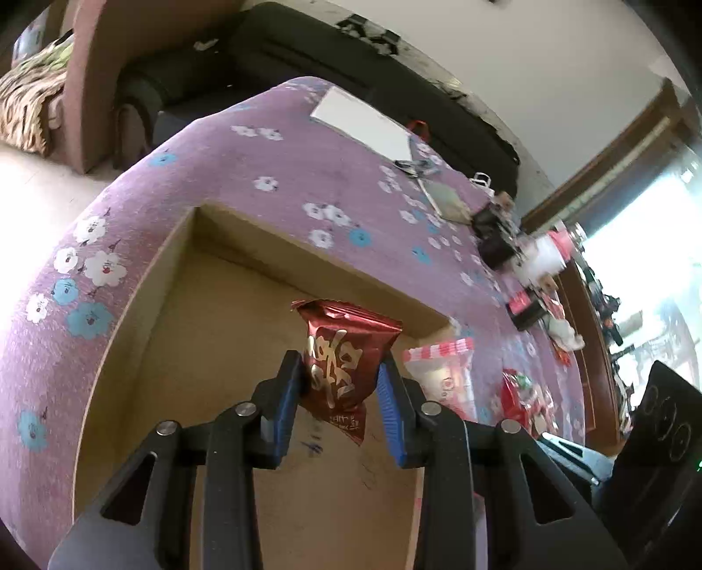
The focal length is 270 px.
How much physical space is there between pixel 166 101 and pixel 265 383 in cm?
108.5

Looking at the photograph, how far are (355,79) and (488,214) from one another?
3.506 ft

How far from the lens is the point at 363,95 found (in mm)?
1055

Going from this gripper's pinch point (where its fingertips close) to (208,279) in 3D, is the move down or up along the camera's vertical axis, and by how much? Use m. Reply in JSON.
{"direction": "up", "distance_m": 0.040}

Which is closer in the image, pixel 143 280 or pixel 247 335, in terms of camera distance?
pixel 143 280

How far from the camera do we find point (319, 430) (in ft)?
0.464

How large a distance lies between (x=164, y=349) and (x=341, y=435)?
11.3 cm

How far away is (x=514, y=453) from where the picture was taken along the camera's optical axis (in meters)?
0.054

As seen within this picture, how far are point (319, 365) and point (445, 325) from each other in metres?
0.130

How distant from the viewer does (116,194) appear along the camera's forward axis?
0.131 meters

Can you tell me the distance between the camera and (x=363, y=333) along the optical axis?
110 millimetres

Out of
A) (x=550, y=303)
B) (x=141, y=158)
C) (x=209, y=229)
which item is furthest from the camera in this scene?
(x=141, y=158)

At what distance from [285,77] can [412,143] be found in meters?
0.940

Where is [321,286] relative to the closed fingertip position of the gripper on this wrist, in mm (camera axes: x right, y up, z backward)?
(-10, 35, -46)

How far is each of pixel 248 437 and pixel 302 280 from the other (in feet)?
0.375

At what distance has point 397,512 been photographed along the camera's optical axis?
0.134m

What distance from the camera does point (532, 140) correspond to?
1221 mm

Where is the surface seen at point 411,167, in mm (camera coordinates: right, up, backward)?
(121, 198, -404)

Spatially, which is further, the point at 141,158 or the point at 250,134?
the point at 141,158

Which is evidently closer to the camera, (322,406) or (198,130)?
(322,406)

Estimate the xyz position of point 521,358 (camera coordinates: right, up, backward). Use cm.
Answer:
(27.4, -10.4, -32.6)

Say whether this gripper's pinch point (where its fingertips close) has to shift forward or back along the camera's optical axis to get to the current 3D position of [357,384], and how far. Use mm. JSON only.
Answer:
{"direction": "back", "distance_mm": 21}

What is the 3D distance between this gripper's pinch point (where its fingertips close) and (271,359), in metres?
0.042

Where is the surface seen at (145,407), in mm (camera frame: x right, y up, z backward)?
(-94, -58, -98)

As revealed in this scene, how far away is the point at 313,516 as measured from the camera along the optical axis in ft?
0.364

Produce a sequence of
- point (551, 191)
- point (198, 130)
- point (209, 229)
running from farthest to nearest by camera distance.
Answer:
1. point (551, 191)
2. point (198, 130)
3. point (209, 229)

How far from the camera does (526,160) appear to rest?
132.5 cm
